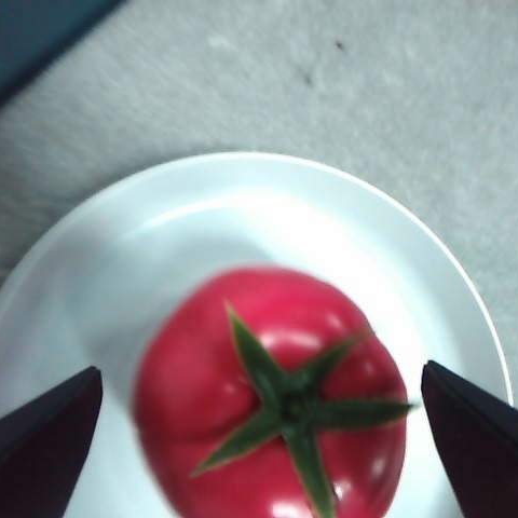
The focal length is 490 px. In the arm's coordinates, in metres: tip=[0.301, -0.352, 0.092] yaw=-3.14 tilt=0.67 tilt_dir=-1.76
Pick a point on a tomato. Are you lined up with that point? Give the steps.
Tomato: pixel (271, 407)
Going straight down, the gripper lands at: (267, 377)
Offset right in the picture ≈ 0.000 m
Offset up in the picture ≈ -0.007 m
Picture right, in the arm's axes = (cos(yaw), sin(yaw)) = (cos(-3.14), sin(-3.14)) = (-1.000, -0.002)
Picture up, in the arm's axes = (-sin(yaw), cos(yaw)) = (0.002, -1.000)
Move = offset right × picture right + offset up × picture up = 0.000 × (-1.000, -0.002) + (-0.007) × (0.002, -1.000) = (0.000, 0.007) m
Goal = tip + move = (0.301, -0.352) + (0.000, 0.007) = (0.301, -0.345) m
Length of the move = √(0.000² + 0.007²) = 0.007 m
Lined up (within 0.02 m)? 0.007 < 0.02, so yes
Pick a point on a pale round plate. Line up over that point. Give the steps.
Pale round plate: pixel (89, 296)
Going straight down, the gripper lands at: (267, 377)
Offset right in the picture ≈ -0.056 m
Offset up in the picture ≈ 0.031 m
Picture right, in the arm's axes = (cos(yaw), sin(yaw)) = (cos(-3.14), sin(-3.14)) = (-1.000, -0.002)
Picture up, in the arm's axes = (-sin(yaw), cos(yaw)) = (0.002, -1.000)
Move = offset right × picture right + offset up × picture up = -0.056 × (-1.000, -0.002) + 0.031 × (0.002, -1.000) = (0.056, -0.031) m
Goal = tip + move = (0.301, -0.352) + (0.056, -0.031) = (0.357, -0.383) m
Length of the move = √(0.056² + (-0.031)²) = 0.064 m
Lined up before the move (within 0.02 m)? 0.064 ≥ 0.02, so no
